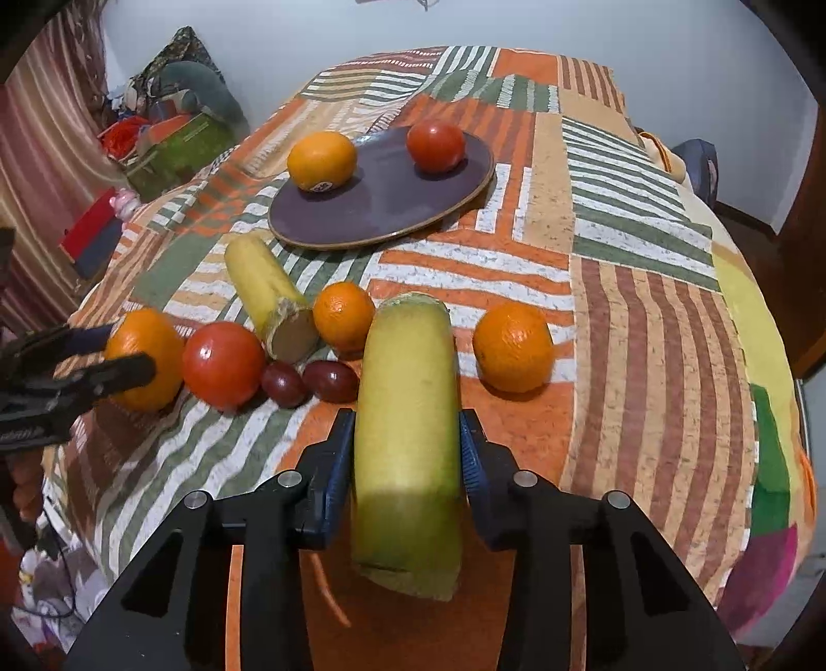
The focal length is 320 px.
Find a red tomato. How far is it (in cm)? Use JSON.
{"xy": [434, 143], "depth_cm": 21.0}
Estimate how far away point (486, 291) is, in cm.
16.6
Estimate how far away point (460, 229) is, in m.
0.19
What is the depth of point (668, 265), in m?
0.16
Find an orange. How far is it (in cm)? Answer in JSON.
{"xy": [511, 338], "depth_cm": 11.5}
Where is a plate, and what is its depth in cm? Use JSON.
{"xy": [388, 198], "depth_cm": 23.2}
